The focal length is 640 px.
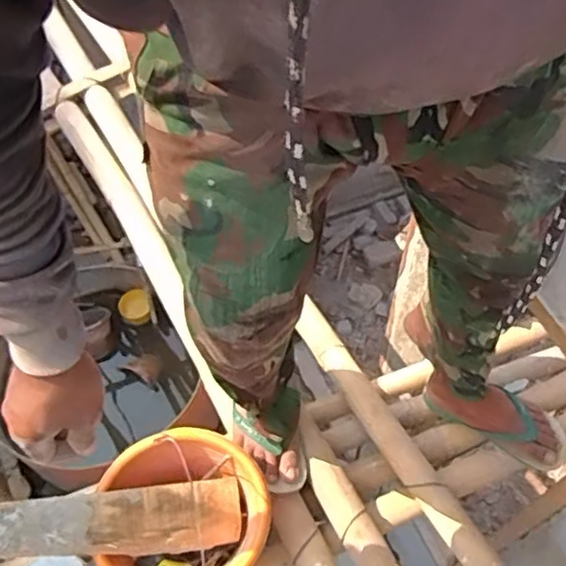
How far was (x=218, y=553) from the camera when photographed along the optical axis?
3.226 ft

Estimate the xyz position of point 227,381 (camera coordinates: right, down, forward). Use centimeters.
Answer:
(-7.7, 14.2, 90.2)

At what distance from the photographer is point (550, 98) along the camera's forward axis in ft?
1.930

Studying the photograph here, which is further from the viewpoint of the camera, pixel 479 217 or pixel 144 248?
pixel 144 248

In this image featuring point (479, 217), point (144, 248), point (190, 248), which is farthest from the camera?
point (144, 248)

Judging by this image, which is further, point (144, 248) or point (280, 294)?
point (144, 248)

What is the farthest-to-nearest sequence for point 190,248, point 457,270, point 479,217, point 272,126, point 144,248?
1. point 144,248
2. point 457,270
3. point 479,217
4. point 190,248
5. point 272,126

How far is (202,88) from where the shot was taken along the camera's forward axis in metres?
0.513

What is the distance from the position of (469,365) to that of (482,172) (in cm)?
44.8

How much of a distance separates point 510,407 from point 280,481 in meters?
0.467

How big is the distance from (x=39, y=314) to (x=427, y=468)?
2.585 feet

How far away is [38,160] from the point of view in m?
0.474

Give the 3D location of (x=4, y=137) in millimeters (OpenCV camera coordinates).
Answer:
(-175, -90, 433)

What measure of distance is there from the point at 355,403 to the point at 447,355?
207mm

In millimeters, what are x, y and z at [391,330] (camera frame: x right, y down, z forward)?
(314, 138, 1806)

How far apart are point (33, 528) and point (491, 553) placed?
693 mm

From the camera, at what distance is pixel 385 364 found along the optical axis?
1.977 m

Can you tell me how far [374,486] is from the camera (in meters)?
1.103

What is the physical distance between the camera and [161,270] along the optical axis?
4.687 ft

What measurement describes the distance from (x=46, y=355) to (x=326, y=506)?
0.647 m

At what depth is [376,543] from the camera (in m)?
0.994

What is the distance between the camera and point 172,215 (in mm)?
597
